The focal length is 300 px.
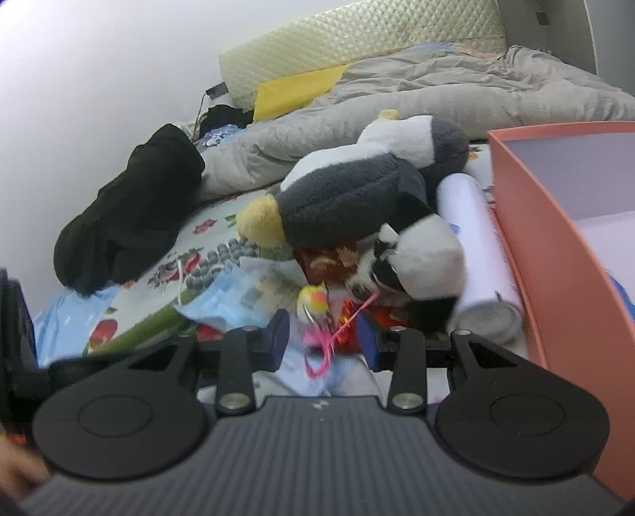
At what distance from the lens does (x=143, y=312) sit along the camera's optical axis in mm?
389

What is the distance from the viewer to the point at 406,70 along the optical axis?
0.765 m

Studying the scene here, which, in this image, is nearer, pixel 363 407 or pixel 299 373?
pixel 363 407

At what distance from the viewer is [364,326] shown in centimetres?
11.7

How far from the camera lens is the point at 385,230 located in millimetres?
252

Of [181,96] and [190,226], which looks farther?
[181,96]

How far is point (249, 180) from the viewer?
0.618 m

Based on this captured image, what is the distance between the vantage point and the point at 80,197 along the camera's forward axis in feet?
3.594

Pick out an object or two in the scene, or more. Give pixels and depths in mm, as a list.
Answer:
- white cylinder [472, 237]: 220 mm
- grey quilt [436, 91]: 480 mm
- penguin [357, 198]: 259 mm
- pink feather toy [317, 313]: 226 mm
- open salmon-pink box [556, 237]: 122 mm

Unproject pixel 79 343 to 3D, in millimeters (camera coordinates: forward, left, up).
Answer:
(373, 436, -177)

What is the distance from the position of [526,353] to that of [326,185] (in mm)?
219

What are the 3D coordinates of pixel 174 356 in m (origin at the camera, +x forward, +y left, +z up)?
(0.071, 0.042, -0.031)

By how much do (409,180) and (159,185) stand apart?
492 mm

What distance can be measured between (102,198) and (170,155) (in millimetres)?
182

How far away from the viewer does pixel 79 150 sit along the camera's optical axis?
1.077 meters

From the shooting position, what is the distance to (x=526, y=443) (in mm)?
36

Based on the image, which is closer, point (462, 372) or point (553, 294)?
point (462, 372)

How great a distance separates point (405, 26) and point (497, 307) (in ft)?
5.813
